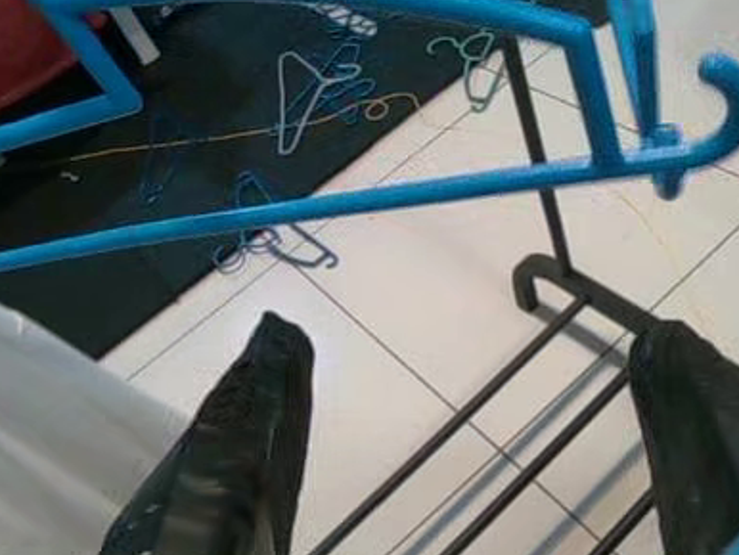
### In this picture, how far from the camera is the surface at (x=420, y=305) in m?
Its depth is about 1.11 metres.

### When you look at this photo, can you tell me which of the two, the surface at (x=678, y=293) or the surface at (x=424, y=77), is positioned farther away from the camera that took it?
The surface at (x=424, y=77) is further away.

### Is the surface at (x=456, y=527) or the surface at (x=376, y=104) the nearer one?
The surface at (x=456, y=527) is closest.

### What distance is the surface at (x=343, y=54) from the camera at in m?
About 1.54 metres from the camera.

